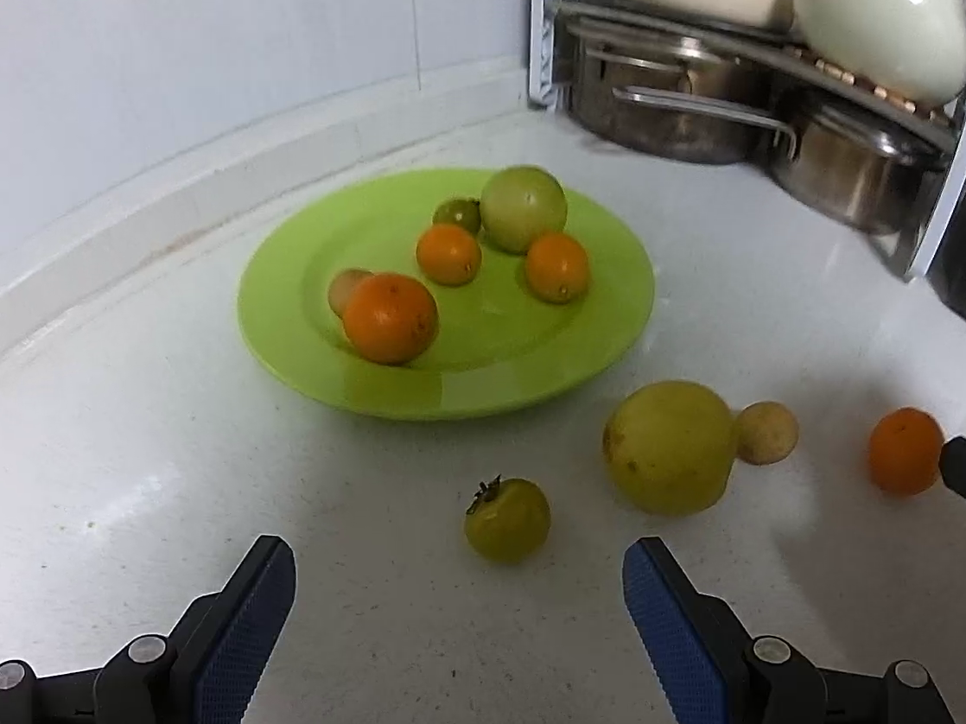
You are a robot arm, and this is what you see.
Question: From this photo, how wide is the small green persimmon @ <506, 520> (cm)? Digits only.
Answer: 2.9

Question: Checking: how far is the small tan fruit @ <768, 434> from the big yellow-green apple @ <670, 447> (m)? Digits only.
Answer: 0.062

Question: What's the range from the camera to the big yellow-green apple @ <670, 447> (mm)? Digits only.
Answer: 166

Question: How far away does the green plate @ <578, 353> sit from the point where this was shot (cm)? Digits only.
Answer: 23.0

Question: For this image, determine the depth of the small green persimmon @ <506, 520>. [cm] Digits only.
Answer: 17.0

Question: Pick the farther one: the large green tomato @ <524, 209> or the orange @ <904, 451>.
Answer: large green tomato

